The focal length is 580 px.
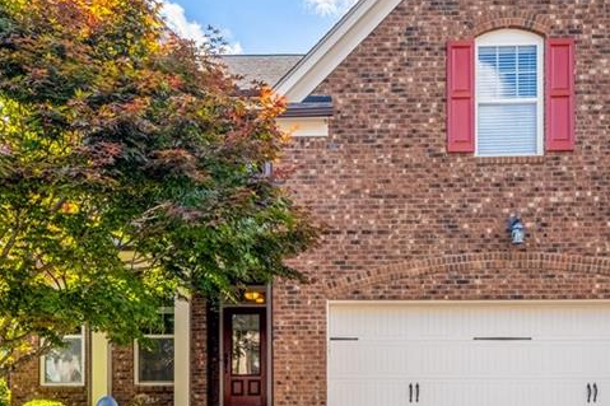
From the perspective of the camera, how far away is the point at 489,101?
874 centimetres

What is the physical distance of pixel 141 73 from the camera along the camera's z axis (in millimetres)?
5258

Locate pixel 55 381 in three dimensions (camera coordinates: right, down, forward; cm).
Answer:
(-462, 330, 1022)

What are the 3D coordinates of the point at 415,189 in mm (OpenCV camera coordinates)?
(1565, -166, 8504)

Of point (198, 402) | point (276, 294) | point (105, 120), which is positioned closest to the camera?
point (105, 120)

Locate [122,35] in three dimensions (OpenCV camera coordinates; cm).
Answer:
(-175, -157, 565)

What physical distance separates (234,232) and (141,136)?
116cm

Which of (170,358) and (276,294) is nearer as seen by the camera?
(276,294)

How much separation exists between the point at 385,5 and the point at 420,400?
5.71m

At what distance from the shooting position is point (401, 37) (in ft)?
28.7

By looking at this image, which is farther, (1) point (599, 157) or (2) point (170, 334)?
(2) point (170, 334)

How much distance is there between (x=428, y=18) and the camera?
8805 millimetres

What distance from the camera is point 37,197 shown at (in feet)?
16.8

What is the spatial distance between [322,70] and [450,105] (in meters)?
1.88

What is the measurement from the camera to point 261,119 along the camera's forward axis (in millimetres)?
5957

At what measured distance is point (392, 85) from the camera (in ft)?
28.5

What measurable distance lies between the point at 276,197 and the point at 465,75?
4134 millimetres

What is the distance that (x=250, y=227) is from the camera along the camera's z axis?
5.40 m

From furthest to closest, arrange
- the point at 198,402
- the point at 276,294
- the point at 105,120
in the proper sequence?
the point at 198,402 → the point at 276,294 → the point at 105,120

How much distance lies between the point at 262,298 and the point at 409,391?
3453mm

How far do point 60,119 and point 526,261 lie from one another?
6470mm

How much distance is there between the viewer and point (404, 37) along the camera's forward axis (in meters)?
8.76

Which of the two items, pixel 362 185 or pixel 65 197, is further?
pixel 362 185
